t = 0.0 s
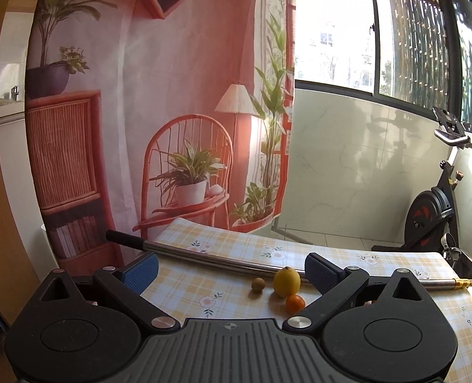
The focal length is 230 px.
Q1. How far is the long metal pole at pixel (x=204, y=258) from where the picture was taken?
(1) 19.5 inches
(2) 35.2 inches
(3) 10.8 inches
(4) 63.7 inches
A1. (1) 19.5 inches

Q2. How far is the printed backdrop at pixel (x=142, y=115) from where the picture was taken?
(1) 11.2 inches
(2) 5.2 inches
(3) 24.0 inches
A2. (3) 24.0 inches

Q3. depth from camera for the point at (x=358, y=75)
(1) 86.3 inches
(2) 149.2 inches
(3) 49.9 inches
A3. (3) 49.9 inches

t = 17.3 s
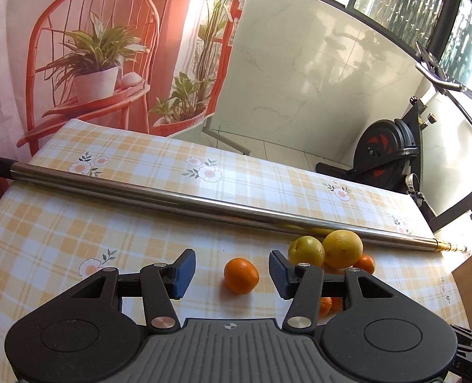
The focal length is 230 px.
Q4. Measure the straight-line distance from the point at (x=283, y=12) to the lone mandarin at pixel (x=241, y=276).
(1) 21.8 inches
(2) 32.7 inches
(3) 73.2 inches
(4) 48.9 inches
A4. (4) 48.9 inches

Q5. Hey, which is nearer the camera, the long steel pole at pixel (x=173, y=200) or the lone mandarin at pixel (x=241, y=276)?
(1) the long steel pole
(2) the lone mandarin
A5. (2) the lone mandarin

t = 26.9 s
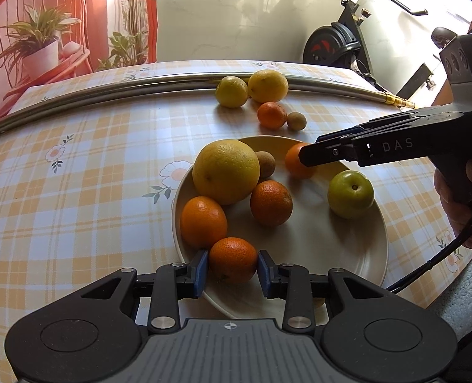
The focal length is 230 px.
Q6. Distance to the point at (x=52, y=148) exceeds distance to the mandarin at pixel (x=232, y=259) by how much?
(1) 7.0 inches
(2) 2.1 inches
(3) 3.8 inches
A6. (3) 3.8 inches

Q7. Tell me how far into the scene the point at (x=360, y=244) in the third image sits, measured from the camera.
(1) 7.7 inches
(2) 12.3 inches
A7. (1) 7.7 inches

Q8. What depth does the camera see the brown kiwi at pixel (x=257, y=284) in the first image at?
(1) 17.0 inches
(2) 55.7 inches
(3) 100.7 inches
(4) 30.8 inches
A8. (1) 17.0 inches

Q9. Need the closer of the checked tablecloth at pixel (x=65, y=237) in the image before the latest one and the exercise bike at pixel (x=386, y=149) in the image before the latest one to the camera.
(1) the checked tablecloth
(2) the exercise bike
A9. (1) the checked tablecloth

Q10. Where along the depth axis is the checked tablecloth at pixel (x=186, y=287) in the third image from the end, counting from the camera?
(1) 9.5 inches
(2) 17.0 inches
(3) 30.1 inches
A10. (2) 17.0 inches

